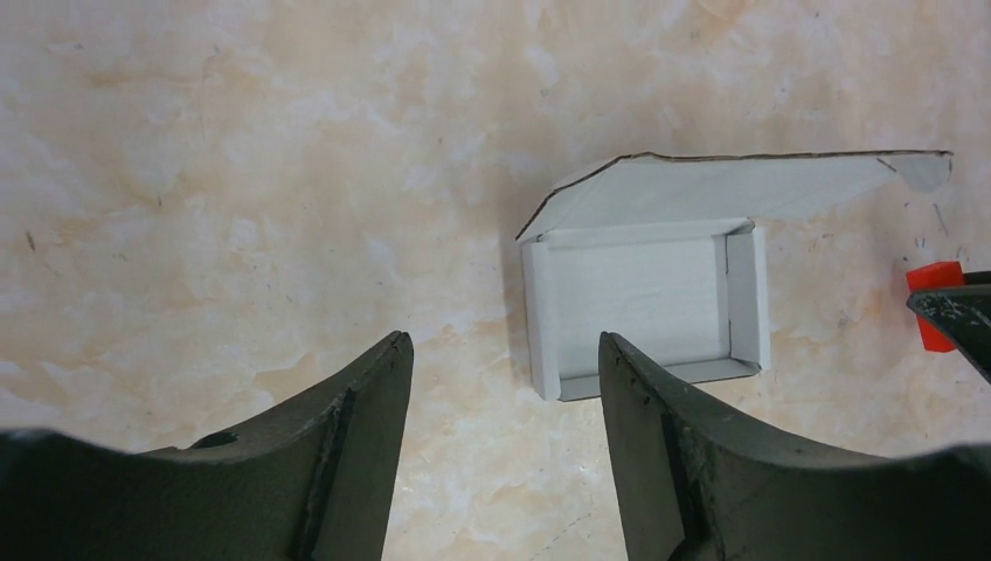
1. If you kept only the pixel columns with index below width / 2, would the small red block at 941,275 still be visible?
no
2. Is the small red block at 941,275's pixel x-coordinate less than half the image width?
no
